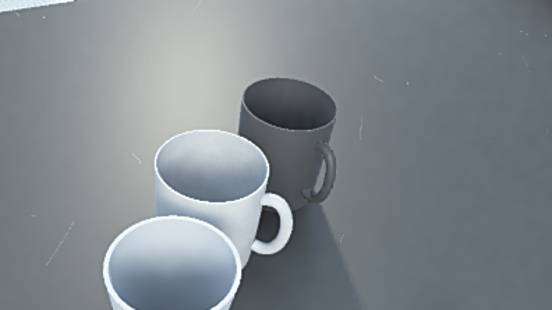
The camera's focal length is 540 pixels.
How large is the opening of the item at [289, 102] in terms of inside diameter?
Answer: 3.5 inches
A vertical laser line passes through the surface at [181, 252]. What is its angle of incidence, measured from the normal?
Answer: 82 deg
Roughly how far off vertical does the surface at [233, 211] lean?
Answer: 0 deg
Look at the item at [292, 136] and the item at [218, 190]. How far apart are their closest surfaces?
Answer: 1.0 inches
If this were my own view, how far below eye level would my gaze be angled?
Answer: 38 deg
